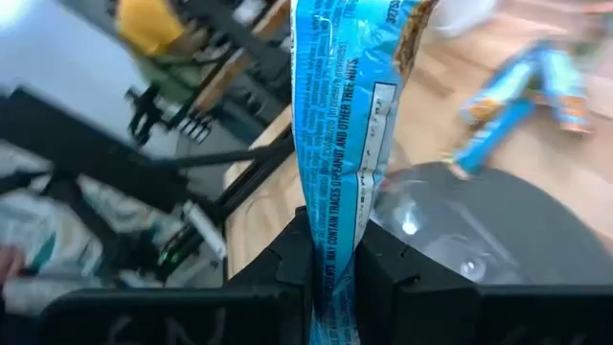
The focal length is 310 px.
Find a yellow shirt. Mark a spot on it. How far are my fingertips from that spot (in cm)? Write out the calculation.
Where the fingertips would meet: at (335, 223), depth ≈ 10.9 cm
Yellow shirt: at (149, 27), depth ≈ 167.1 cm
Forward = object depth − fingertip depth = 167.1 − 10.9 = 156.2 cm
Right of the fingertips ≈ -84.4 cm
Down from the fingertips ≈ -78.7 cm
Distance = √(forward² + right² + down²) = √(156.2² + (-84.4)² + (-78.7)²) = 194.2 cm
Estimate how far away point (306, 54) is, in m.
0.074
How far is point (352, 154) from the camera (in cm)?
7.4
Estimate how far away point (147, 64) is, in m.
1.685
